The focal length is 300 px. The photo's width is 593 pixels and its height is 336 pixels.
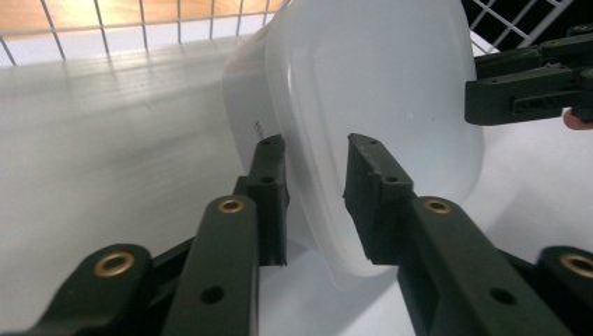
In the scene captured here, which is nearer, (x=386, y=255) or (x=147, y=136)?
(x=386, y=255)

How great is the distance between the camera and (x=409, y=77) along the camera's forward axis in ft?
0.48

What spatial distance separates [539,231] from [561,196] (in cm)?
6.6

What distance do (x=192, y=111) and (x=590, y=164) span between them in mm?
405

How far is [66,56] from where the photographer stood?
19.3cm

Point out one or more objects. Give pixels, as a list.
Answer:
- container (376, 105)

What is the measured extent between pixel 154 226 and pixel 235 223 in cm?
9.8

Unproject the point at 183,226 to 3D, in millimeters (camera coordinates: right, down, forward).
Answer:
(-55, 28, 148)

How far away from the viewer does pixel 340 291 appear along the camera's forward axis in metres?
0.17

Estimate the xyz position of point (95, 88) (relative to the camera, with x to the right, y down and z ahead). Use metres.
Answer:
(-0.122, -0.048, 0.183)

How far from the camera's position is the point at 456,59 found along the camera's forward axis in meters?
0.16

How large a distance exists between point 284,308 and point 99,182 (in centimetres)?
11.2

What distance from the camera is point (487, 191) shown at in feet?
0.82

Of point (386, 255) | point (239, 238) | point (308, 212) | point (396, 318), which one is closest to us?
point (239, 238)

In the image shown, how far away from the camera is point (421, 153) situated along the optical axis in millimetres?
155

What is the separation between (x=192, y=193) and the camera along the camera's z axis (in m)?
0.16

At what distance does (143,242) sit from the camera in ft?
0.46

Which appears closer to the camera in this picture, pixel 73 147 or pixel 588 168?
pixel 73 147
